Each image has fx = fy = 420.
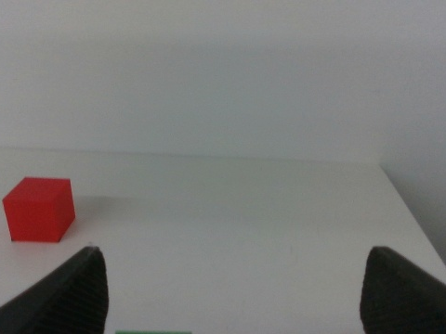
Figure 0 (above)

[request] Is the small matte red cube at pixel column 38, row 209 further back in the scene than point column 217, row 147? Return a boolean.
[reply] False
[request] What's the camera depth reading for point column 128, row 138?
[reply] 64.2 centimeters.
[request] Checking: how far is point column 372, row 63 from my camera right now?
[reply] 58.5 centimeters.
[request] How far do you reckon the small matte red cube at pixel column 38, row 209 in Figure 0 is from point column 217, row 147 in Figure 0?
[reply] 29.5 centimeters.
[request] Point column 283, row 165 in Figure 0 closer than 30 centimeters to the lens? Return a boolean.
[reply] False
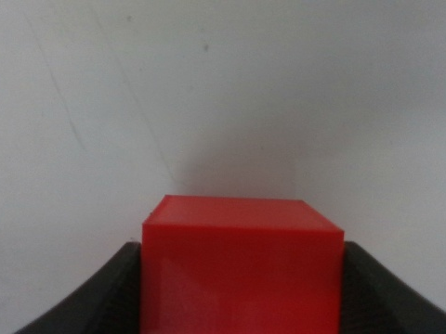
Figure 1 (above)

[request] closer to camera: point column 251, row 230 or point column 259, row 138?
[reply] Point column 251, row 230.
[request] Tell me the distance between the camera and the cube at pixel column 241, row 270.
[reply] 11.1 centimeters.
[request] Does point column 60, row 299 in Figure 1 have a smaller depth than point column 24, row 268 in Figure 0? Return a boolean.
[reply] True
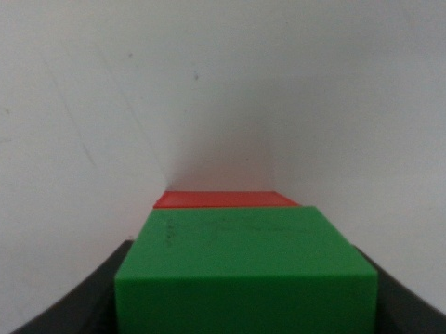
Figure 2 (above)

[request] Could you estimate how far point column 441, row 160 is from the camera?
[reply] 18.9 centimeters.
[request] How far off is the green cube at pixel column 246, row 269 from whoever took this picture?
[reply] 8.7 centimeters.
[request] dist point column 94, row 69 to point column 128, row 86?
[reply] 1.6 centimeters.
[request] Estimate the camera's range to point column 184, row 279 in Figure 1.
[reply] 11.0 centimeters.
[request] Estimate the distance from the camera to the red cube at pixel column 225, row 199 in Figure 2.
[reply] 17.5 centimeters.
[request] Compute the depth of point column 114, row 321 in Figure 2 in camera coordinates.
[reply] 8.8 centimeters.
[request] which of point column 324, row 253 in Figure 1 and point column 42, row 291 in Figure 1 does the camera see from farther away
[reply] Point column 42, row 291 in Figure 1.
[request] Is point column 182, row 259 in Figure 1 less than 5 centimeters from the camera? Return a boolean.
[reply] False
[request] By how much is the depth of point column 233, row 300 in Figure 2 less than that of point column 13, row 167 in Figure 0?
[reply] 47.7 centimeters.
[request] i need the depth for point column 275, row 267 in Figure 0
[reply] 42.3 centimeters.
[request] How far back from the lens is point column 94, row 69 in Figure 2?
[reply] 17.6 centimeters.
